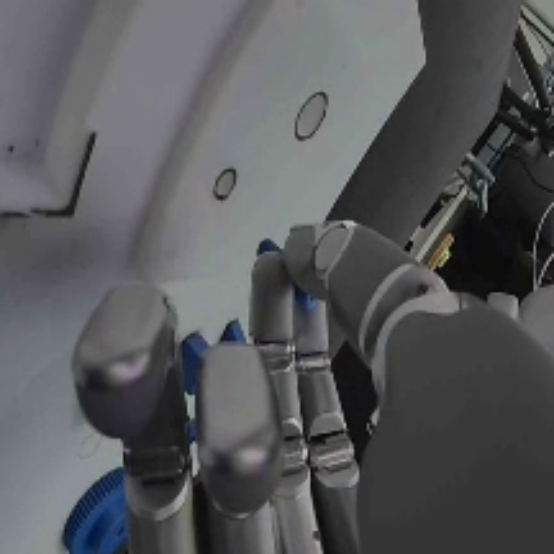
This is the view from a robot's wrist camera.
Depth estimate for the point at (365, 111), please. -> 20.9 cm.
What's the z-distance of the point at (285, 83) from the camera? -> 14.1 cm.
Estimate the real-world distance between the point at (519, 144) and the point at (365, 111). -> 142.2 cm.
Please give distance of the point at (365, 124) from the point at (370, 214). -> 15.7 cm.
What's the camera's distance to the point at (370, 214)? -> 36.7 cm.
